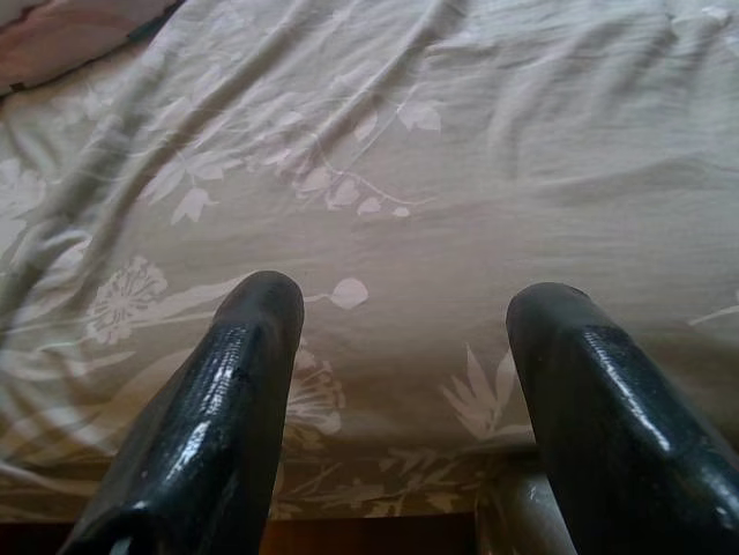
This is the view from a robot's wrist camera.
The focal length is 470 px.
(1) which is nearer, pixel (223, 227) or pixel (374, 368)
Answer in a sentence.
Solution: Weighing pixel (223, 227) against pixel (374, 368) for camera distance, the nearer is pixel (374, 368).
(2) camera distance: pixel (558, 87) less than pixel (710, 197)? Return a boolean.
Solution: False
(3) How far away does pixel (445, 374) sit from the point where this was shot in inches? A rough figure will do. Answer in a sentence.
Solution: Looking through the camera, pixel (445, 374) is about 11 in away.
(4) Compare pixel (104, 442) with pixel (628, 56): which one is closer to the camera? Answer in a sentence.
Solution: Comparing how far pixel (104, 442) and pixel (628, 56) are from the camera, the nearer is pixel (104, 442).
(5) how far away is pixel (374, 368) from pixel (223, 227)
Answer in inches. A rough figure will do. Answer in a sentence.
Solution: In the real scene, pixel (223, 227) and pixel (374, 368) are separated by 6 in, point to point.
